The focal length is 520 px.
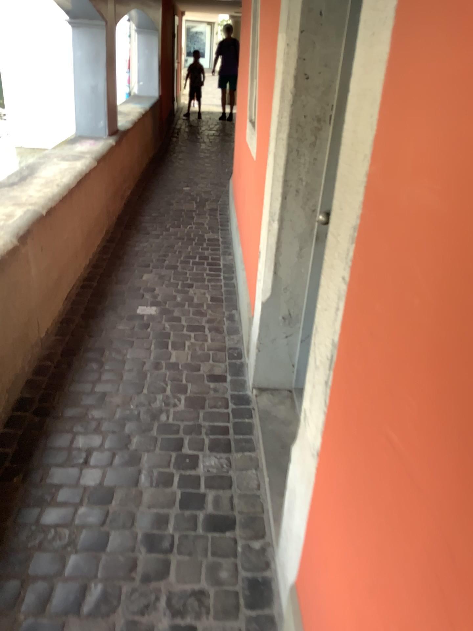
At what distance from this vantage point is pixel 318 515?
3.57 ft

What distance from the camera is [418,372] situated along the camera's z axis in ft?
1.93

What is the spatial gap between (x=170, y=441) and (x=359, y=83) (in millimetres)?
1578

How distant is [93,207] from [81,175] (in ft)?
1.19

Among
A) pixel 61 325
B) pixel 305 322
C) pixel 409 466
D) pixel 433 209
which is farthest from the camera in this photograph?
pixel 61 325

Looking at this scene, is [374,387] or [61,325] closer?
[374,387]

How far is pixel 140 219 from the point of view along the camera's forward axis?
14.6 feet

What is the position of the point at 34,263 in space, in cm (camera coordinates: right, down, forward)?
(-93, -21, 242)

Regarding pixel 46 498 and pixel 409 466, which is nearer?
pixel 409 466

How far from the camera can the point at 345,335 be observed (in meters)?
0.93

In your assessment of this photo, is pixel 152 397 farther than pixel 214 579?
Yes

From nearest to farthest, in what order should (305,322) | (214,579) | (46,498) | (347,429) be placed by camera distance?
(347,429) < (214,579) < (46,498) < (305,322)

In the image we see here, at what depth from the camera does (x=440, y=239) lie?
0.53m

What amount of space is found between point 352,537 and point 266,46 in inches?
120

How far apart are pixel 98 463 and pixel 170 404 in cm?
44

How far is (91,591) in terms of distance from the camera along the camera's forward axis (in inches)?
59.3

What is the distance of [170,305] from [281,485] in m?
1.48

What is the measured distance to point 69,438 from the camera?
2.06 metres

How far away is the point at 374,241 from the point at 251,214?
87.5 inches

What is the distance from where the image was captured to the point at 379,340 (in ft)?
2.40

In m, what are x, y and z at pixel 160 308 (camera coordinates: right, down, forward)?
(-0.44, 0.00, 3.05)

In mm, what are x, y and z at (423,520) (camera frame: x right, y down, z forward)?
(204, 230, 566)

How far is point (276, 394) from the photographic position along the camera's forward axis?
2.36 meters
